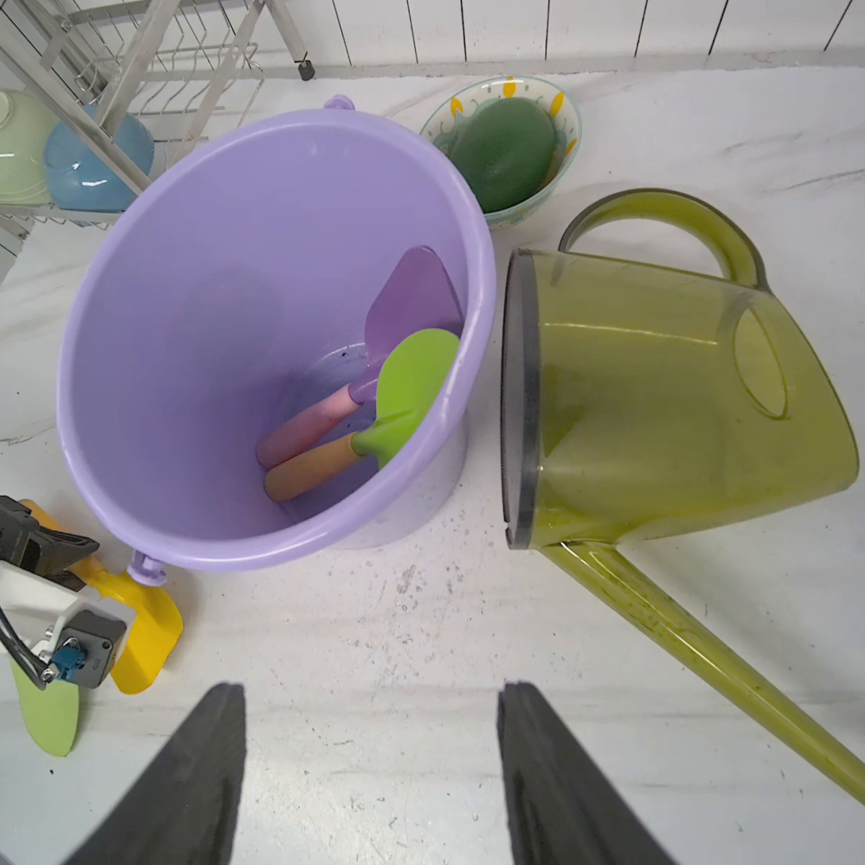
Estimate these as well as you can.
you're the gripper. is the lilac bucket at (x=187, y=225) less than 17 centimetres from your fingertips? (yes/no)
no
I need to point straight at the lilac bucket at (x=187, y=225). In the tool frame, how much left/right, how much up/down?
10.8 centimetres left / 6.3 centimetres up
